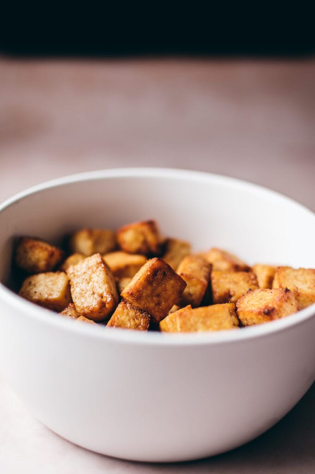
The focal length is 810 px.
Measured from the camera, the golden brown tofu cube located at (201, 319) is 274mm away.
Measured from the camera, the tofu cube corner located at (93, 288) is 307mm away.
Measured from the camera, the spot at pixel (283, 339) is 255mm away.
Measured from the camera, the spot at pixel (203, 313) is 276mm away.
